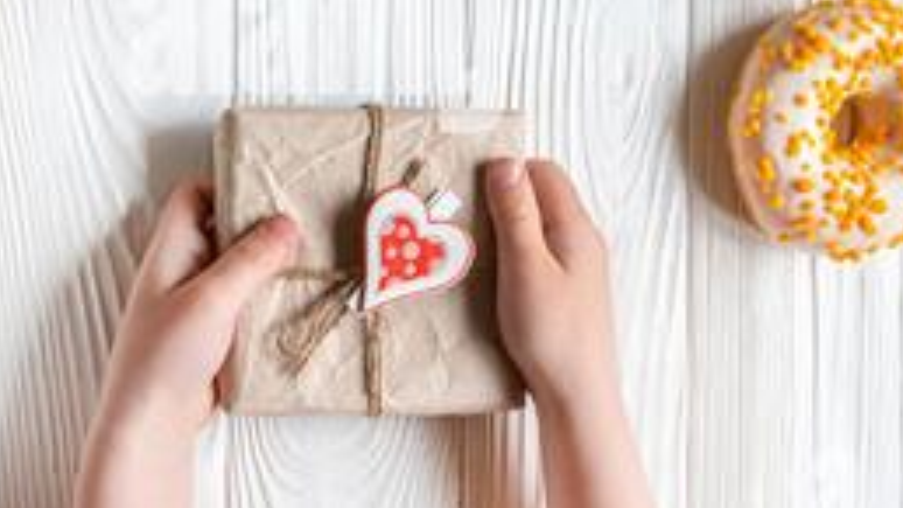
How much is the width of the brown paper wrapped gift near column 330, row 261? Roughly is fine.

Approx. 104 millimetres

I want to know how far the yellow glazed donut near column 848, row 127 is from the camera. Roughly is fine.

Approx. 864 millimetres

